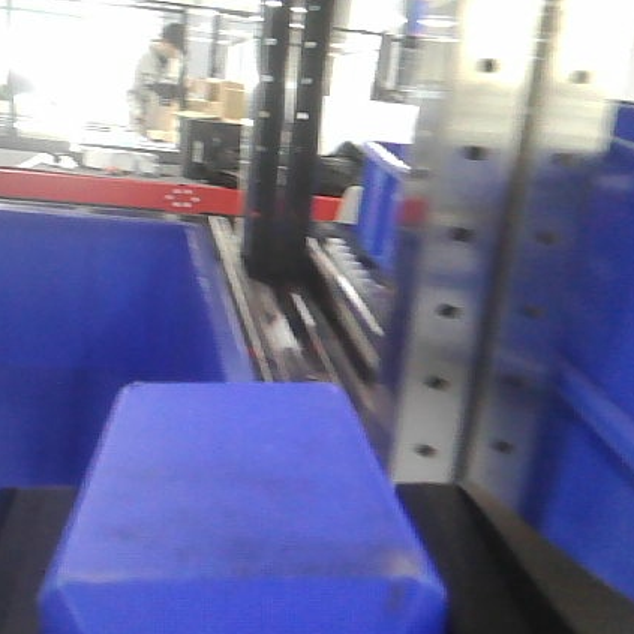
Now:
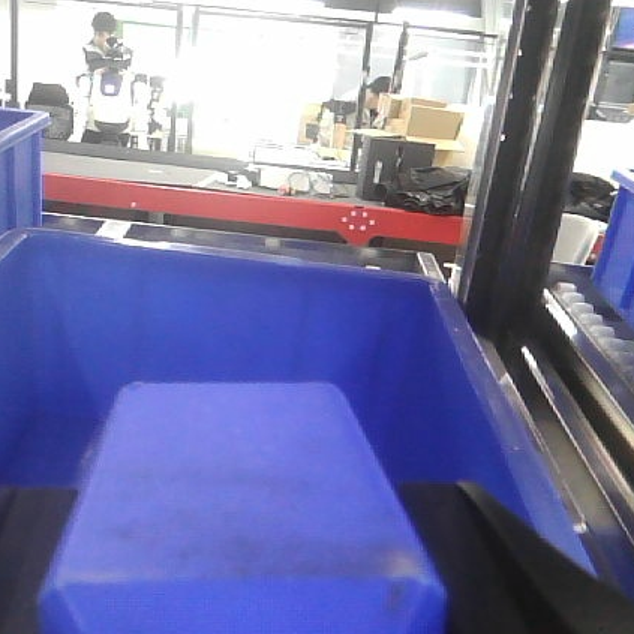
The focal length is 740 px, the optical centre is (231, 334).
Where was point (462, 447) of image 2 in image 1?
[203, 344]
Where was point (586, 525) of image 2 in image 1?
hidden
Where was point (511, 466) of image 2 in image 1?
[221, 344]
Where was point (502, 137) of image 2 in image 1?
[265, 113]
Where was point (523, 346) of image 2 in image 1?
[294, 288]
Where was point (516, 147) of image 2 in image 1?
[275, 122]
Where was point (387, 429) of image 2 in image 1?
[171, 354]
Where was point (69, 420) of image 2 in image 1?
out of view
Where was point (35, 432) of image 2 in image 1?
out of view
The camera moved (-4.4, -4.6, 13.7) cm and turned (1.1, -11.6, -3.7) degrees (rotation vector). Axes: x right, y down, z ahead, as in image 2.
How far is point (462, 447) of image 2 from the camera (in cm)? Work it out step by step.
In image 1: (203, 344)
Lens distortion: small
With the camera's turn undone = (203, 344) rotated by (-1.1, 11.6, 3.7) degrees = (353, 362)
Disparity in x = 353 − 462 = -109 px
Pixels from centre = 353 − 231 = 122 px
Depth = (focal length × move right − pixels from centre × move ahead) ÷ disparity = (740 × (-4.4) − 122 × 13.7) ÷ (-109) = (-3256 − 1671.4) ÷ (-109) = -4927.4 ÷ (-109) = 45.2 cm
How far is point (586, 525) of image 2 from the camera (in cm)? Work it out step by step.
In image 1: hidden, so can't triangulate
Estimated depth ≈ 63.6 cm
